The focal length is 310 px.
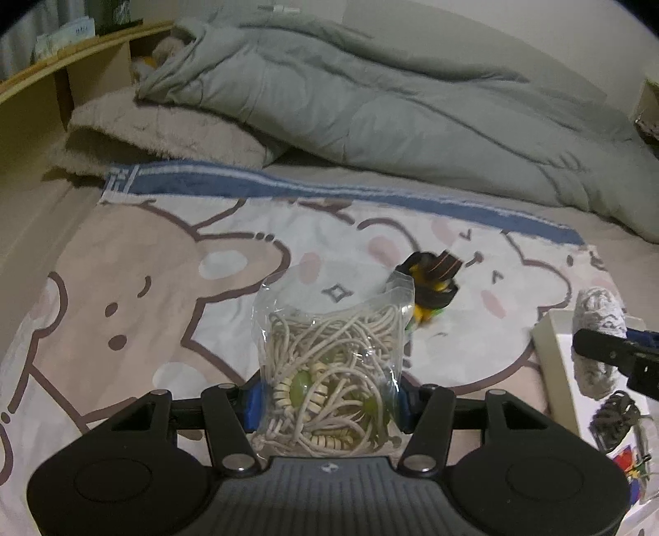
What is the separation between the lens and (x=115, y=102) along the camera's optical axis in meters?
0.370

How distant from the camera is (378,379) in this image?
129 mm

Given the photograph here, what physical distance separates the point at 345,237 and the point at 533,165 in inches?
20.87

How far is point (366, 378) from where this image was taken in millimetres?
129

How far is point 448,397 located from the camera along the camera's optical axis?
93 mm

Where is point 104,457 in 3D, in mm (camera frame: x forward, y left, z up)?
(51, 52, -36)

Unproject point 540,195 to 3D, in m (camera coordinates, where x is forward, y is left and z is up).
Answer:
(0.579, -0.510, 0.255)

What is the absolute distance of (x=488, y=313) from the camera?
1.233ft

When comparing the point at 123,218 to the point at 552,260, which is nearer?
the point at 123,218

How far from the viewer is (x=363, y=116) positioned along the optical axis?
1.705 ft

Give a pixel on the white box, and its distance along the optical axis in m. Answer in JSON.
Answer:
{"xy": [551, 346], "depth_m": 0.309}

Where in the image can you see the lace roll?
(599, 325)

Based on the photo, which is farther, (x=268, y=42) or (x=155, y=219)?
(x=268, y=42)

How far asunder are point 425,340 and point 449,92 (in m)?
0.615

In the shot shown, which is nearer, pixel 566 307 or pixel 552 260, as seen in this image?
pixel 566 307

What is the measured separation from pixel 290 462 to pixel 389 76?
76.4cm

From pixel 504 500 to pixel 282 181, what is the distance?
52.7 centimetres

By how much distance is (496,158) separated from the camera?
21.58 inches

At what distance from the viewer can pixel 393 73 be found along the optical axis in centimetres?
58.2
